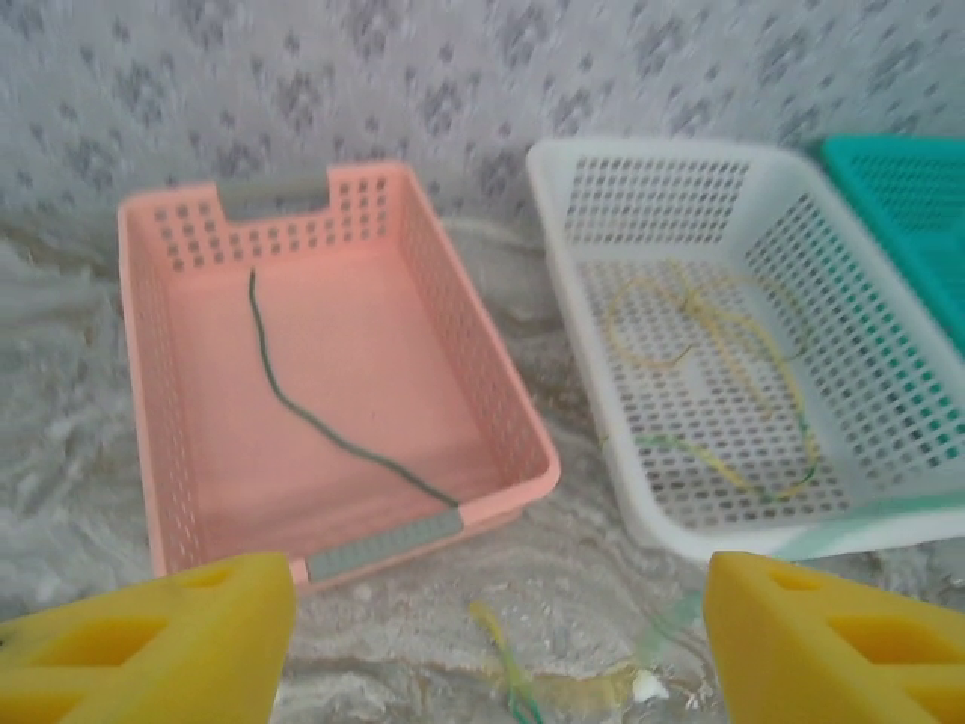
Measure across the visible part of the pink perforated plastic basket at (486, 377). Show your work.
Real size ≈ 21.2 cm
Edges: (135, 402), (507, 356)
Size in pixels = √((507 - 135)² + (402 - 356)²) = 375 px
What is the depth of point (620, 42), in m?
0.475
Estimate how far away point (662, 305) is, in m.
0.529
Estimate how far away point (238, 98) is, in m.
0.466
